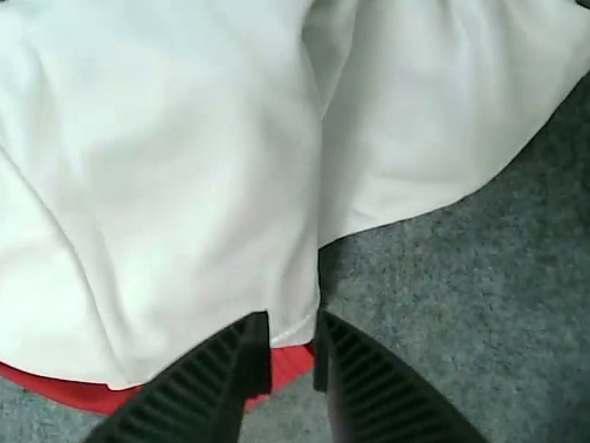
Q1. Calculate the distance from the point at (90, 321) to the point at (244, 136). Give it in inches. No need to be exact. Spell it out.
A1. Four inches.

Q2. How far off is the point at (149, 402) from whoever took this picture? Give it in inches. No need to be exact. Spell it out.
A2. Four inches.

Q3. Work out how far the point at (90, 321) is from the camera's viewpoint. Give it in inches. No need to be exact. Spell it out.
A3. Nine inches.

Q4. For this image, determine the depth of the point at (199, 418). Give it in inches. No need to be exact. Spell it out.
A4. Four inches.

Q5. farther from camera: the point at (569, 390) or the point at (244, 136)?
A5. The point at (569, 390).

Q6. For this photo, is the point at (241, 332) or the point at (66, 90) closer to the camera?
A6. The point at (241, 332).

